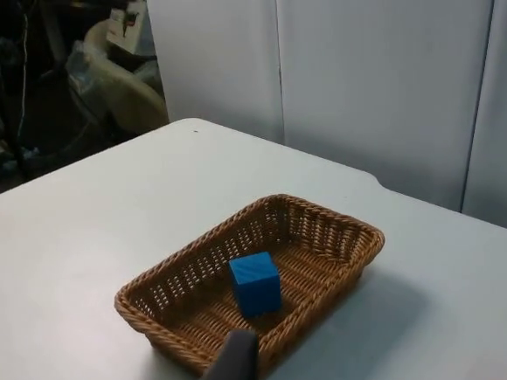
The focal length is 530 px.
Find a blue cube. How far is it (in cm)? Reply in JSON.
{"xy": [257, 292], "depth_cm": 61.5}
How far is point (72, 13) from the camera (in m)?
2.949
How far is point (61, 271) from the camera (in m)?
0.740
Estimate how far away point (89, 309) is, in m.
0.669
